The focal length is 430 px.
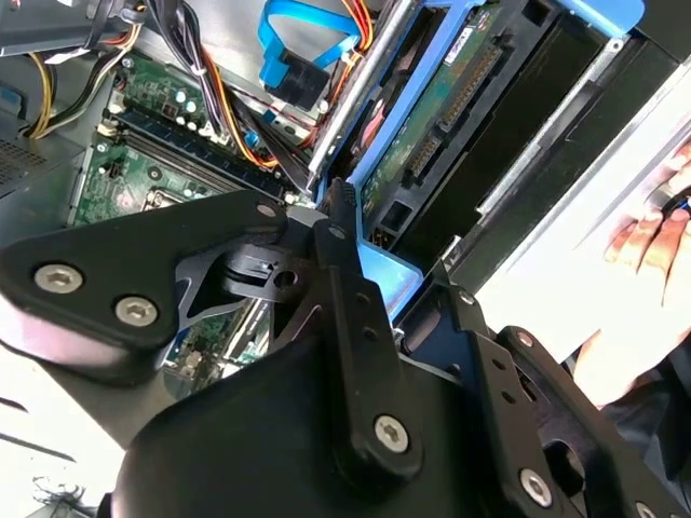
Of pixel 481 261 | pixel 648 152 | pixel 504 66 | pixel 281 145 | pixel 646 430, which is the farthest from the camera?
pixel 646 430

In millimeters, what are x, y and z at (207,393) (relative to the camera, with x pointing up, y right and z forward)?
(-21, -21, 66)

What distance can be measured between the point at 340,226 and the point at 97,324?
74 mm

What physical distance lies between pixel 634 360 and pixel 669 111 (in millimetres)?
263

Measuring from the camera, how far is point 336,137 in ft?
0.68

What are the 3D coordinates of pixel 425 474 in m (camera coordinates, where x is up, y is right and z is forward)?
(-0.036, 0.013, 0.069)

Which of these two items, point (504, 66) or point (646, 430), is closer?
point (504, 66)

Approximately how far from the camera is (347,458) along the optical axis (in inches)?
2.44

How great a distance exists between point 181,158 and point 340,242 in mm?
265

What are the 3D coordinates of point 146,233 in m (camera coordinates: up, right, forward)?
(0.004, -0.040, 0.085)

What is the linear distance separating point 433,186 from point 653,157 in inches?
13.14

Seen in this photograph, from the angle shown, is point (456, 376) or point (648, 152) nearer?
point (456, 376)

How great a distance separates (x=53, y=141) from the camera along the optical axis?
0.34m

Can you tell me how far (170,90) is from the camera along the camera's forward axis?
318 millimetres

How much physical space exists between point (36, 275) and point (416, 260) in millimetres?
110

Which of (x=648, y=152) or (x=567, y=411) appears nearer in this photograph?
(x=567, y=411)

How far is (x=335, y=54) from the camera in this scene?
10.33 inches

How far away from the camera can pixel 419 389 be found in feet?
0.29

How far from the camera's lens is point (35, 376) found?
0.212 feet

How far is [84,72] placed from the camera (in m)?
0.32

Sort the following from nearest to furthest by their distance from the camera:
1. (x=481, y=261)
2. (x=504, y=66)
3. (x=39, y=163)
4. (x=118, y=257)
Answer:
(x=118, y=257) < (x=504, y=66) < (x=481, y=261) < (x=39, y=163)

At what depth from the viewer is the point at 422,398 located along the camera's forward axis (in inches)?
3.36

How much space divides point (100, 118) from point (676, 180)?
47.9 cm
